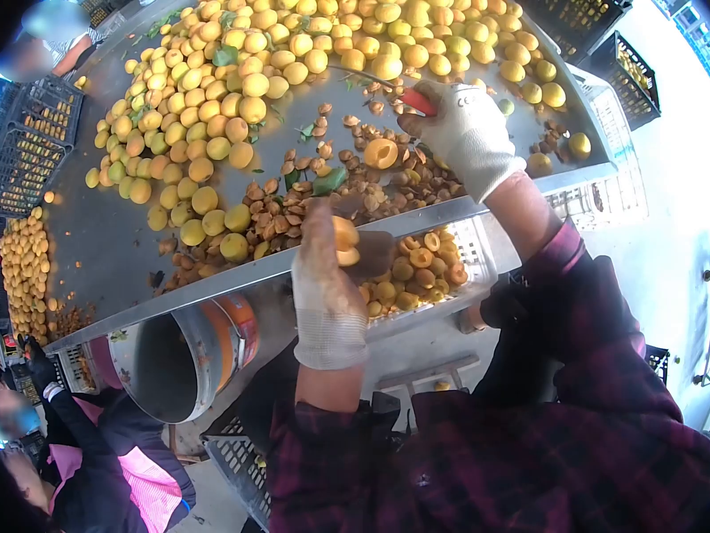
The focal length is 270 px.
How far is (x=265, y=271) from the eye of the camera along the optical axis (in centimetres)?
32.8

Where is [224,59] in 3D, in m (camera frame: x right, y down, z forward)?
(-0.240, -0.368, 0.339)

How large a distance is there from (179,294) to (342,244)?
25.7cm

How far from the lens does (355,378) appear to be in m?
0.231

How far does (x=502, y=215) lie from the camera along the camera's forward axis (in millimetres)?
222

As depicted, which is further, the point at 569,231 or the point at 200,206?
the point at 200,206

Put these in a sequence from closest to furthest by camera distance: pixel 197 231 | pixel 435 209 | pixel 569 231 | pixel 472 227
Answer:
pixel 569 231
pixel 435 209
pixel 197 231
pixel 472 227

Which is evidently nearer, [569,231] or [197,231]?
[569,231]

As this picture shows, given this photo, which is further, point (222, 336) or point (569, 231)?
point (222, 336)

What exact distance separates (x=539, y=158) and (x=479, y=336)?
0.604 metres

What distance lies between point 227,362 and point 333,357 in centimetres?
47.5

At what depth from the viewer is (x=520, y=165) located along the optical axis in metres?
0.207

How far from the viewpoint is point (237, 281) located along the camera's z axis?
0.329m

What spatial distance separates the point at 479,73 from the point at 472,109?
0.311m

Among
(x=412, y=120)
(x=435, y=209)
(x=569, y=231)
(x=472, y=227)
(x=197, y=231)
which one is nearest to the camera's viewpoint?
(x=569, y=231)

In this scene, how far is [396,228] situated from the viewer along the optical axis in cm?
31.6

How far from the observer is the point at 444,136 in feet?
0.712

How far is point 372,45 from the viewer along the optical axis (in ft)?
1.126

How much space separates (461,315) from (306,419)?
0.618 meters

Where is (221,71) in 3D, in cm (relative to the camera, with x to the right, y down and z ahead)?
(-24.8, -35.1, 35.5)

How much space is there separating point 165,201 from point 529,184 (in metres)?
0.502

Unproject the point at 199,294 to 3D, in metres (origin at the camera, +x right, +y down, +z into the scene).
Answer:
(-0.215, 0.039, 0.331)

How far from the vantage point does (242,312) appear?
27.26 inches
